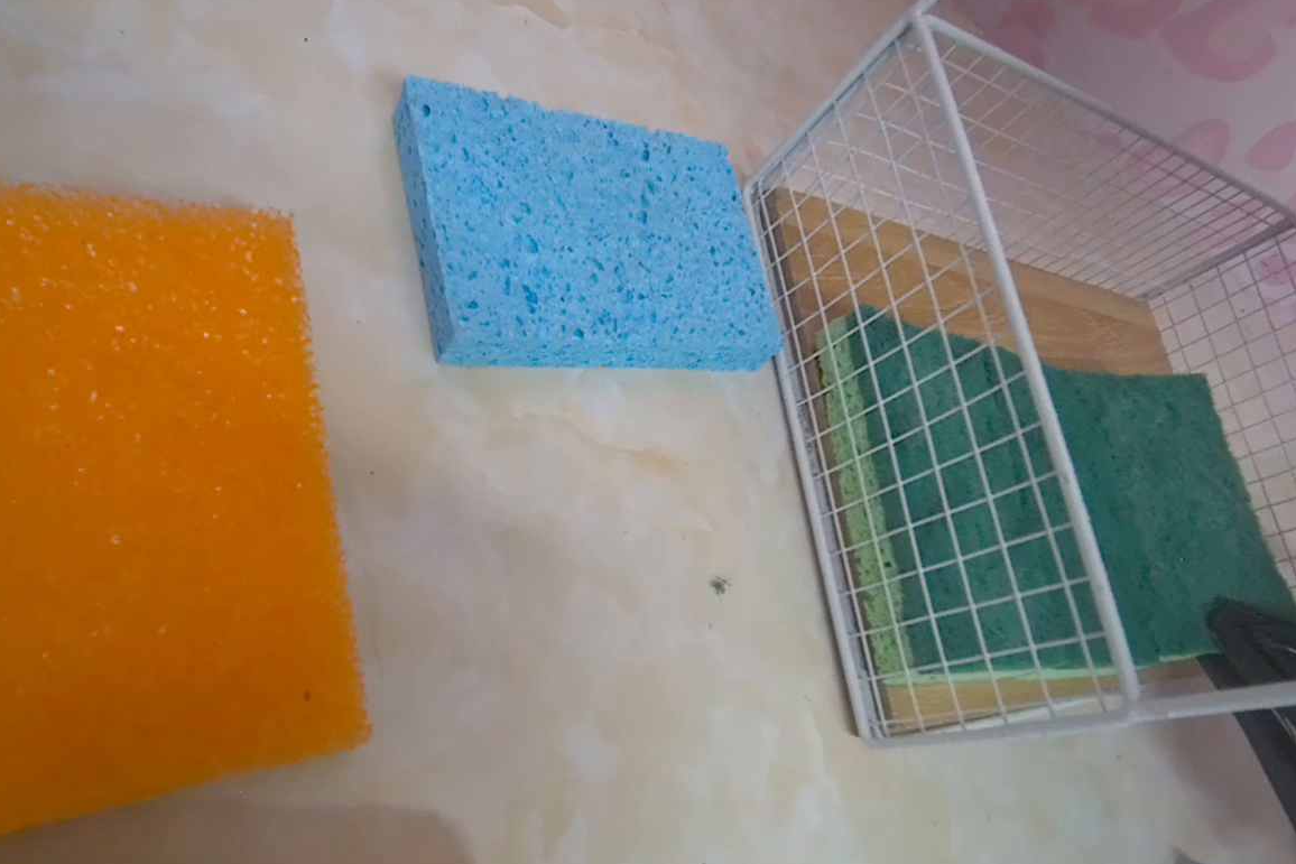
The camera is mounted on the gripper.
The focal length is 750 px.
<question>If crop_x is updated from the orange sponge located at (141, 622)'s center x to the blue sponge located at (583, 234)'s center x, does the crop move toward the right or left? Answer in JSON.</question>
<answer>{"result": "right"}</answer>
<question>If they were matching objects, which would take up fewer pixels in this wrist-camera shot, the orange sponge located at (141, 622) or the green sponge located at (912, 486)? Answer in JSON.</question>
<answer>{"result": "the green sponge"}</answer>
<question>In a left-right flipped copy of this picture, which side would the blue sponge located at (583, 234) be on relative to the green sponge located at (912, 486), right or left? Answer in JSON.</question>
<answer>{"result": "right"}</answer>
<question>Is pulling the orange sponge located at (141, 622) to the right in the photo a way to move it away from the green sponge located at (912, 486)? Answer in JSON.</question>
<answer>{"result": "no"}</answer>
